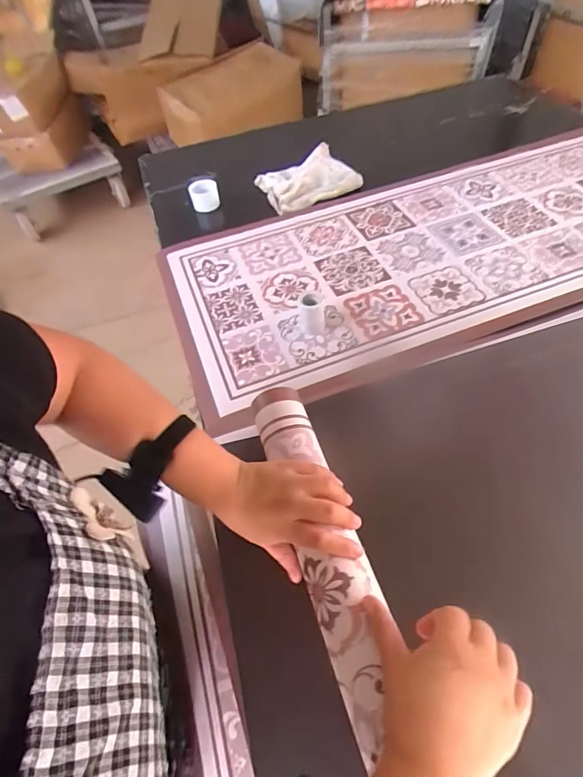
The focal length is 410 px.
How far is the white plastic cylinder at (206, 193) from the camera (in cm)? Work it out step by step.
Edges: (200, 178), (209, 213)
Physical size: about 8.7 cm
Size in pixels = sqrt((209 - 200)^2 + (213 - 178)^2) = 36 px
Distance = focal length * physical size / size in pixels = 410 * 8.7 / 36 = 99.1 cm
